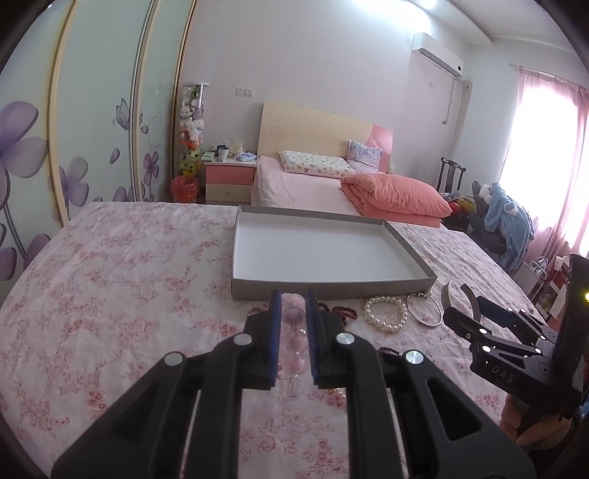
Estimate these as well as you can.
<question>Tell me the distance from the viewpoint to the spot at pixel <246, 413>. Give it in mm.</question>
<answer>152 millimeters</answer>
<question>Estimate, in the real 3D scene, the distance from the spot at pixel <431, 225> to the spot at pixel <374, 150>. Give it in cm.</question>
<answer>120.3 centimeters</answer>
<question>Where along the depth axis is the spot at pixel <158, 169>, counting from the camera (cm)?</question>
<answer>164.2 centimeters</answer>
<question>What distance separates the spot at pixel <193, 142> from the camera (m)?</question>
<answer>1.784 meters</answer>
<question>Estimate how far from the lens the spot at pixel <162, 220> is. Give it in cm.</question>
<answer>38.9 centimeters</answer>
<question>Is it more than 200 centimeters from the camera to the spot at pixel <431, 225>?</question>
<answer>No</answer>
